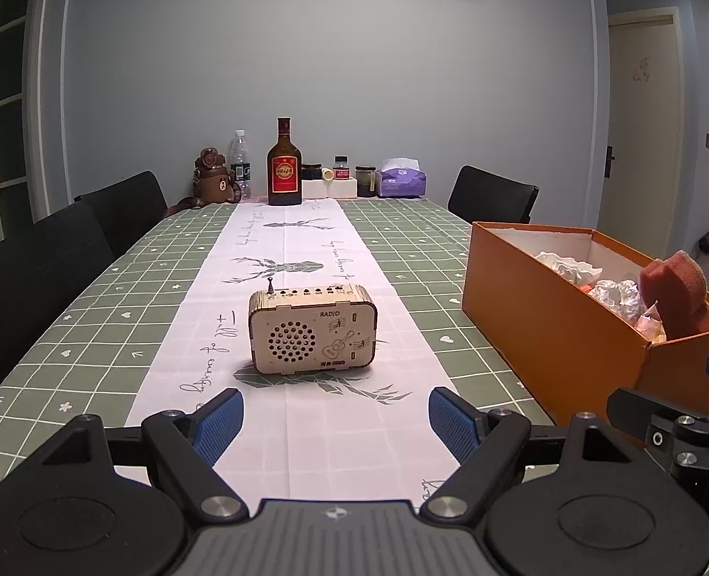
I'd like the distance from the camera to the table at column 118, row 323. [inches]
16.9
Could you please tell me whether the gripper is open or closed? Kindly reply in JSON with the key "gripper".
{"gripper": "open"}
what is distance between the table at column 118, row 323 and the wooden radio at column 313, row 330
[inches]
11.0
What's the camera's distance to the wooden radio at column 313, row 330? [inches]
13.5
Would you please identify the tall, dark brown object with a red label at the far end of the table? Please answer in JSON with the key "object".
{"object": "bottle"}
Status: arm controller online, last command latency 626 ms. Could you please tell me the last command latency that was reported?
The last command latency reported was 626 ms.
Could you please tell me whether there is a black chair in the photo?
Yes, there is a black chair in the photo.
